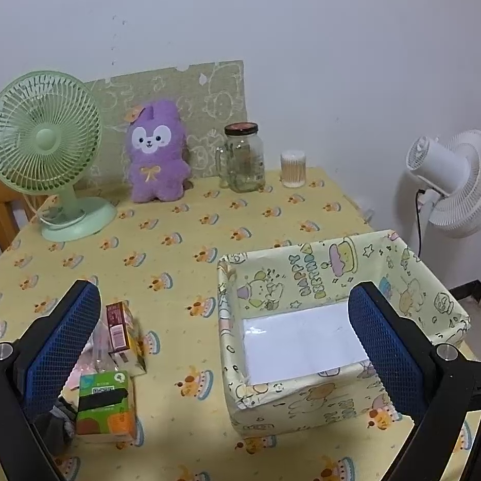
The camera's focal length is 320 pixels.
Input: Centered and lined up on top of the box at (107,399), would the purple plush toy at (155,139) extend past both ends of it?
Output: Yes.
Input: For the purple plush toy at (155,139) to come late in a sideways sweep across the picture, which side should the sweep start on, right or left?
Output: Right.
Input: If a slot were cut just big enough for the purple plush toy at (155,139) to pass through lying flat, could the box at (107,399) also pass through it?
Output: Yes.
